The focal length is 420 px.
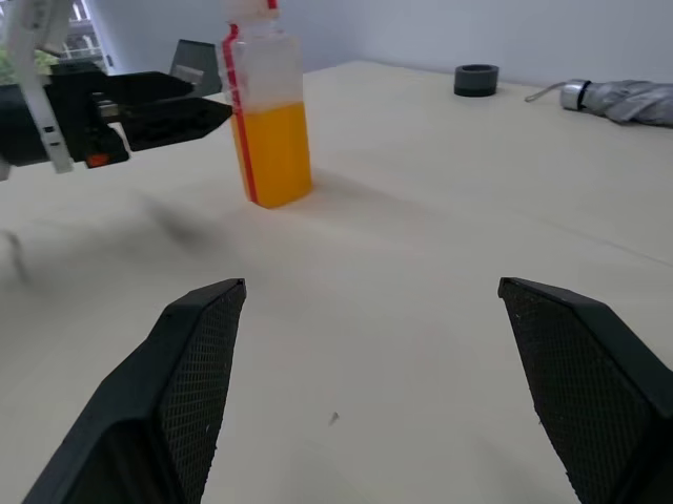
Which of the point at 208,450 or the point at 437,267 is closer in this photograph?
the point at 208,450

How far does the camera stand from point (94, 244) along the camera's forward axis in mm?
344

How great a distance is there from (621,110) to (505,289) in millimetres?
508

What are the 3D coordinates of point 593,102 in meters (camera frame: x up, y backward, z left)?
(0.185, -0.509, -0.327)

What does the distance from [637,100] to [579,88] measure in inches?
2.89

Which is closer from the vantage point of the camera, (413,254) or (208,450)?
(208,450)

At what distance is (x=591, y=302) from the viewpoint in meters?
0.08

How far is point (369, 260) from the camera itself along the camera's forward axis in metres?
0.29

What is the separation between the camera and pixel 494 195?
14.17 inches

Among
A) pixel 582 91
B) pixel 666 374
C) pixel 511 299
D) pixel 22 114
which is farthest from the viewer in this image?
pixel 582 91

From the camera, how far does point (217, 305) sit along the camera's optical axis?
3.26 inches

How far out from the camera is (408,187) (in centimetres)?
38.7

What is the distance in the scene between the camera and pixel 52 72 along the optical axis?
249mm

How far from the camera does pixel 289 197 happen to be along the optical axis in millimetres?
379

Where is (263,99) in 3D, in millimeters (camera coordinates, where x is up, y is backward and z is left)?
(121, -328, 54)

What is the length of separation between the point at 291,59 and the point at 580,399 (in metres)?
0.33

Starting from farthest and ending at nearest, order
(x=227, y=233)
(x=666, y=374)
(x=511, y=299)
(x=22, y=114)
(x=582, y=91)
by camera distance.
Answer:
(x=582, y=91) > (x=227, y=233) > (x=22, y=114) > (x=511, y=299) > (x=666, y=374)

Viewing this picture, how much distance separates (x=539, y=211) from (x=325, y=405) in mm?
243

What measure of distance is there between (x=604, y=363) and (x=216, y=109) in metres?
0.31

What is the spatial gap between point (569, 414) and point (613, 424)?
0.01 metres

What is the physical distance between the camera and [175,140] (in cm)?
30.6

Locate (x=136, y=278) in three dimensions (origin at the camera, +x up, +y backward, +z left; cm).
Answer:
(-2.0, -29.6, 14.0)

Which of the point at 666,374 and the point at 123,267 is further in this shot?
the point at 123,267
